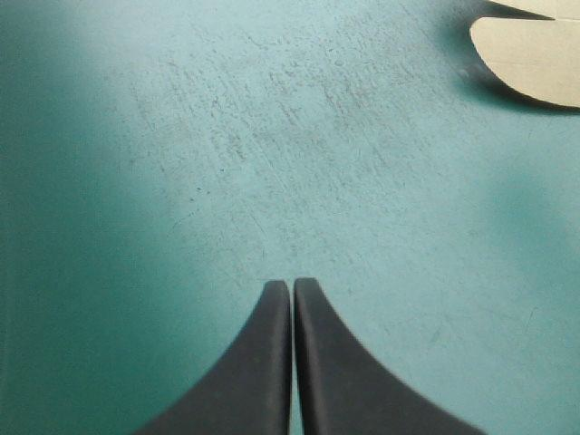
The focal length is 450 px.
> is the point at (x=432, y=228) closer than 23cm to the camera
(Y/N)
N
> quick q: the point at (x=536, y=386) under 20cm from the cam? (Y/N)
N
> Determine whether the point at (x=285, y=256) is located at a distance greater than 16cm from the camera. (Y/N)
Y
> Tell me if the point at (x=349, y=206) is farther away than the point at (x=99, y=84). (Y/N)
N
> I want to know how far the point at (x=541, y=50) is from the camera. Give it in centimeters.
approximately 50.2cm
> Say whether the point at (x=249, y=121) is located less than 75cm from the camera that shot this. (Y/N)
Y
